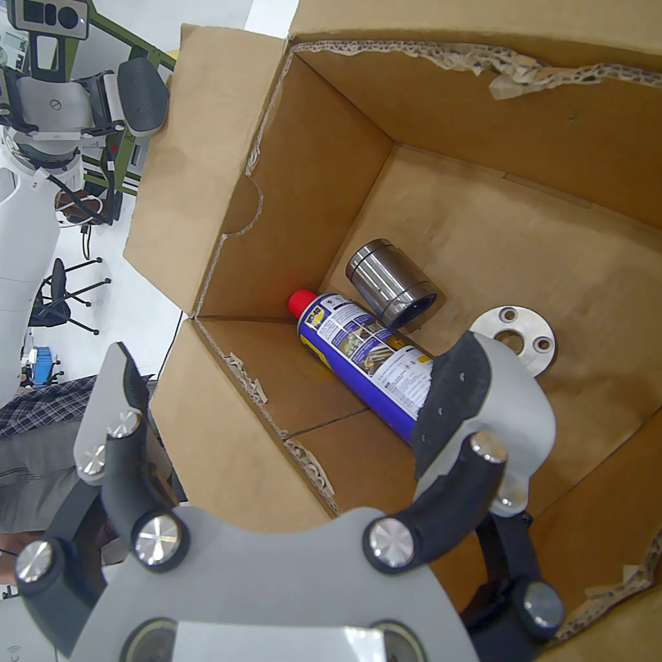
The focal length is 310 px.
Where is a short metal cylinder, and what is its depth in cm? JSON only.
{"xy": [393, 284], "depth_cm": 25.6}
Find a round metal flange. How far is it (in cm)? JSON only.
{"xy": [516, 339], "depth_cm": 22.1}
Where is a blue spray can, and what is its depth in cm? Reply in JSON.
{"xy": [367, 357], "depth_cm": 25.8}
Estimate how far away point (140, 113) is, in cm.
26.6
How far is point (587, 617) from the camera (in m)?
0.097
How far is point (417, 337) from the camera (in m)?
0.291
